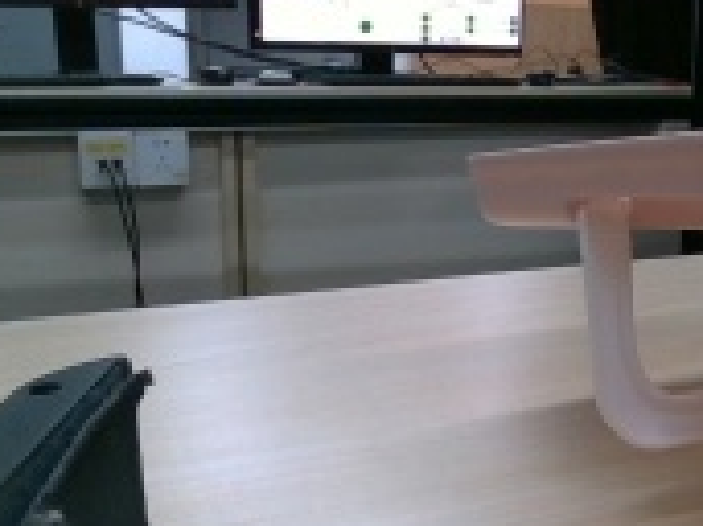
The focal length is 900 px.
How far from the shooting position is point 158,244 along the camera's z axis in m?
1.118

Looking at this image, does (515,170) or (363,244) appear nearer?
(515,170)

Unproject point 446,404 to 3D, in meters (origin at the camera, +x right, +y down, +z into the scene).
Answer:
(0.042, 0.063, 0.387)

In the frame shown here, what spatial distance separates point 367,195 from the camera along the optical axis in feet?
3.950

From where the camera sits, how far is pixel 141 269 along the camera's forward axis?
3.661 ft

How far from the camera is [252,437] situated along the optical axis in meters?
0.357

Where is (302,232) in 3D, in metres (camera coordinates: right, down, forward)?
(-0.064, -0.038, 1.184)

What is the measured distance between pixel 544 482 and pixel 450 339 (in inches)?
6.57

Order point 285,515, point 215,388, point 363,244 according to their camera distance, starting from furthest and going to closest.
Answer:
point 363,244, point 215,388, point 285,515

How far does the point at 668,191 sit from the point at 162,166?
90.1 cm

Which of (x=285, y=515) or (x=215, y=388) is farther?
(x=215, y=388)

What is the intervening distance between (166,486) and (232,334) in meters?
0.173

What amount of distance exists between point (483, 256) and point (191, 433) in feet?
3.109

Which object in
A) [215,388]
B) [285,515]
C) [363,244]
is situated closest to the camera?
[285,515]

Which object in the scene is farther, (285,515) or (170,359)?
(170,359)

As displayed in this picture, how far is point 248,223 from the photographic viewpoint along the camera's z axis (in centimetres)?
115.8

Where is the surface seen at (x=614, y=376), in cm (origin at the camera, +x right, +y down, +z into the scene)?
(8.4, 3.6, 27.9)

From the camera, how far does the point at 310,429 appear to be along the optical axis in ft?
1.189

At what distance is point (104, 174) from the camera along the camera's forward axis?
107.4 cm

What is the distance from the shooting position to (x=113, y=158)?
3.517 ft

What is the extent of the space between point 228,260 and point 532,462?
2.811 ft

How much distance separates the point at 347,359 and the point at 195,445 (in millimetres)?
118

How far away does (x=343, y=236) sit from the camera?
1.203m
